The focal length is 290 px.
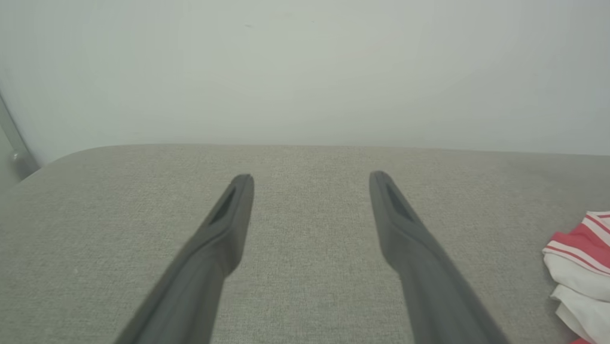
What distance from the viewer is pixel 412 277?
0.226 feet

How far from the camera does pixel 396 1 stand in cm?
51.0

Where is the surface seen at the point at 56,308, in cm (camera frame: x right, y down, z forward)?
(-19.7, 10.8, 23.7)

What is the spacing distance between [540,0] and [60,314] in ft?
2.673

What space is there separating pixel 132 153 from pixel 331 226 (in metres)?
0.349

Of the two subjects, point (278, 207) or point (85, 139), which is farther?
point (85, 139)

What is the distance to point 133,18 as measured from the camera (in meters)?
0.543

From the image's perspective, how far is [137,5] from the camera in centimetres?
53.1

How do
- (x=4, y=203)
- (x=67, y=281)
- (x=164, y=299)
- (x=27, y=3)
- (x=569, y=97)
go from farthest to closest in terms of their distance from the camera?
(x=569, y=97) → (x=27, y=3) → (x=4, y=203) → (x=67, y=281) → (x=164, y=299)

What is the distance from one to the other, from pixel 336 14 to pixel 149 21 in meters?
0.350

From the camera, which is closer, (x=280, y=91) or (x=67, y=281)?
(x=67, y=281)

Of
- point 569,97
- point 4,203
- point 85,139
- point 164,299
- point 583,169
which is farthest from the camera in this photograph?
point 85,139

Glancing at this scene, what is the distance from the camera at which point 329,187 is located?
365 mm

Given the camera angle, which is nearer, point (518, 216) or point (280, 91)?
point (518, 216)

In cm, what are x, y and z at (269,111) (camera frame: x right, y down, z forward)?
(-7.7, -13.2, 63.1)

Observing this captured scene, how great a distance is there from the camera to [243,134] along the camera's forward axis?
66.3 cm

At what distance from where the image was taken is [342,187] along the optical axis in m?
0.367

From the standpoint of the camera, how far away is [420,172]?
399mm

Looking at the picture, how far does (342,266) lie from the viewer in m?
0.263

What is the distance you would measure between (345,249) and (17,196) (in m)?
0.409

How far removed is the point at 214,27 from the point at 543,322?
0.625 metres

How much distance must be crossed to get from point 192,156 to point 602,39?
82.2 cm

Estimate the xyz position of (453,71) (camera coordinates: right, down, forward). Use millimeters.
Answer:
(306, -207, 572)
